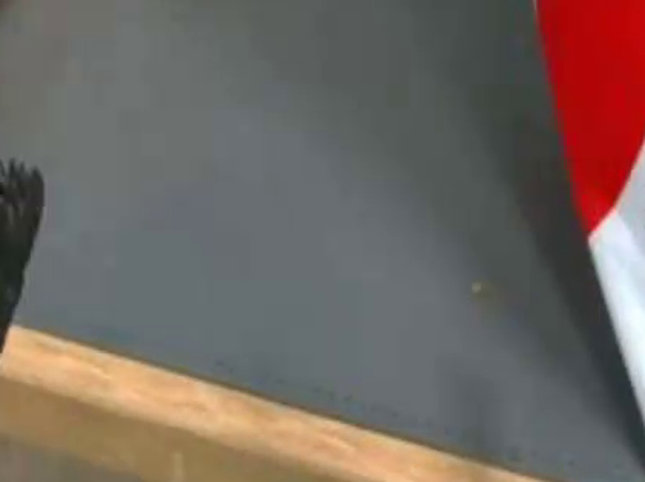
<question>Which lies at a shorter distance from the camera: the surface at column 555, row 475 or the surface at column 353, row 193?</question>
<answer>the surface at column 555, row 475</answer>
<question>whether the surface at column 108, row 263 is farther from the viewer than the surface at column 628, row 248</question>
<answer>yes</answer>
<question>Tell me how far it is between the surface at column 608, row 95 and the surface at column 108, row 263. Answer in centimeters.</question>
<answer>13.0 centimetres</answer>
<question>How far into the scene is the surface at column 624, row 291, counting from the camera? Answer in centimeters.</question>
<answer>16.6 centimetres</answer>
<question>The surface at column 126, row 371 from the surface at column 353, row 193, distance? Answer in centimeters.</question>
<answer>7.5 centimetres</answer>
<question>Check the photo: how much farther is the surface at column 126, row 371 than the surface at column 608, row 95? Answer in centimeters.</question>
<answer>2.8 centimetres</answer>
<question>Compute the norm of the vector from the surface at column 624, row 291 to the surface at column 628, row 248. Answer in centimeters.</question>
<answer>0.7 centimetres</answer>
